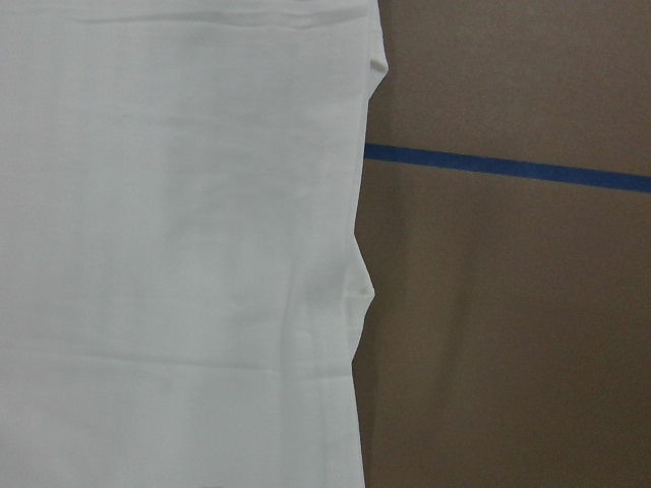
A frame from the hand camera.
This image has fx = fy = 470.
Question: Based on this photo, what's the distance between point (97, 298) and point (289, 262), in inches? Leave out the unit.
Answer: 5.2

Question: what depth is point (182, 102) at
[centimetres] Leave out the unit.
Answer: 31.5

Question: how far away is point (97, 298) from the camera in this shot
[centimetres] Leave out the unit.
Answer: 31.3

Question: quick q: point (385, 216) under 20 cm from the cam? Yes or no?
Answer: No.

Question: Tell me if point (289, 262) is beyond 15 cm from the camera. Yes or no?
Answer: Yes.

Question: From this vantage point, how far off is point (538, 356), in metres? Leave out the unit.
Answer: 0.286

